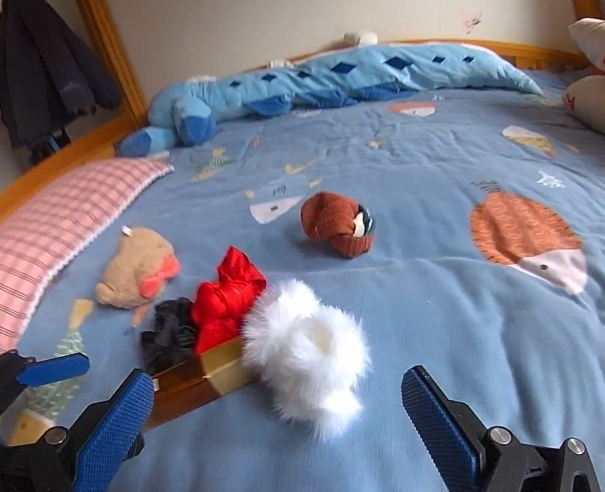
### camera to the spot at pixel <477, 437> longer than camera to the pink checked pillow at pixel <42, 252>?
Nope

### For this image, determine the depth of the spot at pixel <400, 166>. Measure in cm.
Its depth is about 47 cm.

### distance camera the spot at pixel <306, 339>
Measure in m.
Somewhere near 0.16 m.

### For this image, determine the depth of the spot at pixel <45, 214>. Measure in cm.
Its depth is about 48 cm.

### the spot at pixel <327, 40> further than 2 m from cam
Nope

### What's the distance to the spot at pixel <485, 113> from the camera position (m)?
Roughly 0.65 m from the viewpoint.

